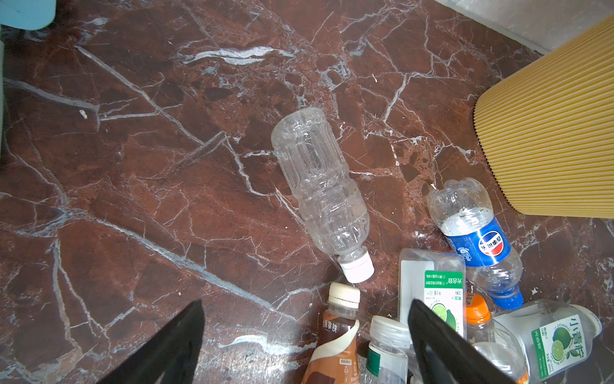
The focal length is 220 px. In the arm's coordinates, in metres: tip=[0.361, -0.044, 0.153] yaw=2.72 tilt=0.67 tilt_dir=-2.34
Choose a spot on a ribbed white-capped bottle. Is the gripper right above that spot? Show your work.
Ribbed white-capped bottle: pixel (320, 186)
Spot straight below the gripper: (268, 264)
Offset right in the image ≈ 0.040 m
Offset up in the image ≈ 0.070 m
Image right, in the arm's axes = (cos(yaw), sin(yaw)) = (cos(2.72), sin(2.72)) = (-0.912, 0.409)
Image up, in the arm's axes = (-sin(yaw), cos(yaw)) = (-0.409, -0.912)
Move = offset right × image right + offset up × image up = 0.040 × (-0.912, 0.409) + 0.070 × (-0.409, -0.912) = (-0.065, -0.047) m
Target = tip + move = (0.361, -0.044) + (-0.065, -0.047) = (0.296, -0.091) m
Distance to move = √((-0.065)² + (-0.047)²) = 0.080 m
Lined up (within 0.02 m)? 0.080 ≥ 0.02, so no
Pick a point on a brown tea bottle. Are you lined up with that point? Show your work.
Brown tea bottle: pixel (335, 339)
Spot straight below the gripper: (268, 264)
Offset right in the image ≈ 0.060 m
Offset up in the image ≈ -0.063 m
Image right, in the arm's axes = (cos(yaw), sin(yaw)) = (cos(2.72), sin(2.72)) = (-0.912, 0.409)
Image up, in the arm's axes = (-sin(yaw), cos(yaw)) = (-0.409, -0.912)
Move = offset right × image right + offset up × image up = 0.060 × (-0.912, 0.409) + (-0.063) × (-0.409, -0.912) = (-0.029, 0.082) m
Target = tip + move = (0.361, -0.044) + (-0.029, 0.082) = (0.332, 0.038) m
Distance to move = √((-0.029)² + 0.082²) = 0.087 m
Lined up (within 0.02 m)? 0.087 ≥ 0.02, so no
